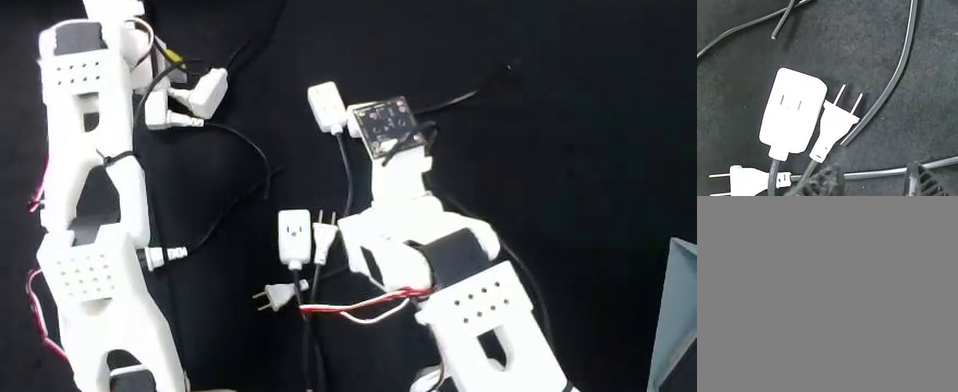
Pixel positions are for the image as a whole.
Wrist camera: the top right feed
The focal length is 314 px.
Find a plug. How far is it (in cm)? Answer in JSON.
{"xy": [833, 125], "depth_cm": 19.9}
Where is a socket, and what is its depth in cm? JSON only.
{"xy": [790, 109], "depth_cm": 19.5}
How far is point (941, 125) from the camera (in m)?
0.201
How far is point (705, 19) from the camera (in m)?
0.220
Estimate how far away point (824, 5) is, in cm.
21.1
